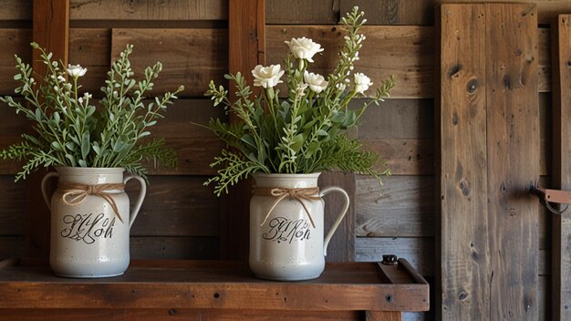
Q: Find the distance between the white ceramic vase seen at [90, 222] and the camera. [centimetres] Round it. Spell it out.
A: One hundred fifty-six centimetres.
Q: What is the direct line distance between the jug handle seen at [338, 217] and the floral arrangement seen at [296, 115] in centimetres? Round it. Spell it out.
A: Twenty centimetres.
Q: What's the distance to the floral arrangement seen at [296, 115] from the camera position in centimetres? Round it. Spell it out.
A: One hundred fifty-five centimetres.
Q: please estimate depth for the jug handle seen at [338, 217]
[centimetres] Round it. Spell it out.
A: One hundred sixty-one centimetres.
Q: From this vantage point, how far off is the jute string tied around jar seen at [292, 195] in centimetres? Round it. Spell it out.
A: One hundred fifty-four centimetres.
